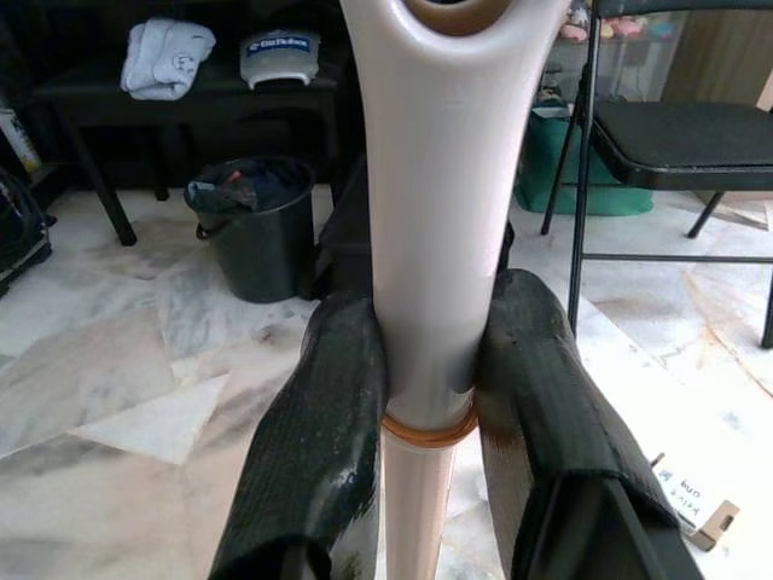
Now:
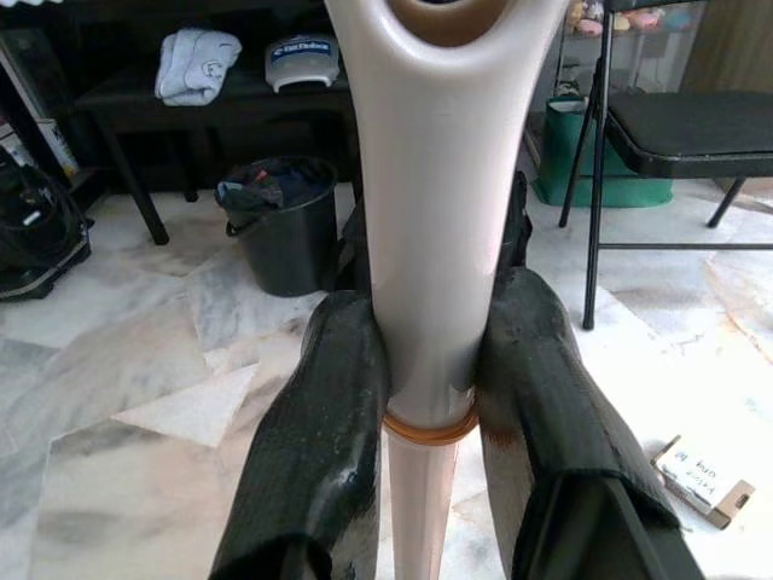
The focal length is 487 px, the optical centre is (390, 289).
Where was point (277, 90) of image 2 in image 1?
[252, 86]
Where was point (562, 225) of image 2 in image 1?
[544, 232]
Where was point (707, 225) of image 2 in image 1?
[687, 235]
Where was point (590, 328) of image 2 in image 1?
hidden
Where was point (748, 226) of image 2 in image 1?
[727, 237]
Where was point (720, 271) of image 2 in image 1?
[700, 282]
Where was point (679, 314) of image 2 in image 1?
[661, 326]
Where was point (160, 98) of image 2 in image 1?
[126, 91]
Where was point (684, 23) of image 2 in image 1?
[666, 33]
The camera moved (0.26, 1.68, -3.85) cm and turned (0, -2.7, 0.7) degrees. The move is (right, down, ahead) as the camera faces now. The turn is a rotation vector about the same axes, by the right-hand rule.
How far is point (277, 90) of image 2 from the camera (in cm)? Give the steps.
Match in image 1: (252, 86)
Lens distortion: small
Without the rotation = (252, 86) rotated by (0, 2.7, -0.7) degrees = (274, 90)
Parallax in x = 274 − 277 = -3 px, too small to triangulate
Estimated depth ≈ 104.2 cm
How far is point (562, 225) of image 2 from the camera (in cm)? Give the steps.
Match in image 1: (544, 232)
Lens distortion: small
Without the rotation = (544, 232) rotated by (0, 2.7, -0.7) degrees = (569, 229)
Parallax in x = 569 − 562 = 7 px, too small to triangulate
Estimated depth ≈ 130.0 cm
